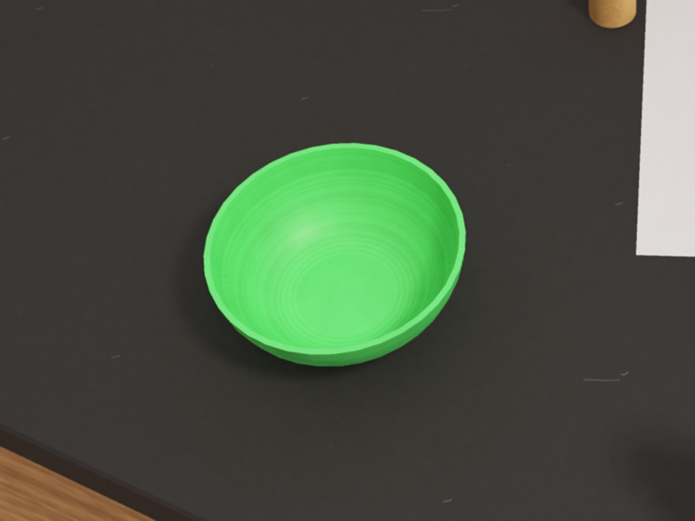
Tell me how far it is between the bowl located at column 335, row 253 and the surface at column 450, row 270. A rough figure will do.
8 cm
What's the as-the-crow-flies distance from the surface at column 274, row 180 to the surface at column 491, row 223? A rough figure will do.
12 cm
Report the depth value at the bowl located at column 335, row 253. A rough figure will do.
87 cm
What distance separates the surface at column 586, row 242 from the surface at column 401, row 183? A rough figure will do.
10 cm
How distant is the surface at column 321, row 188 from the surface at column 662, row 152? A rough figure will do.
19 cm
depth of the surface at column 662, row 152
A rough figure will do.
88 cm
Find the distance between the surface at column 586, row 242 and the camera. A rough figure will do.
85 cm
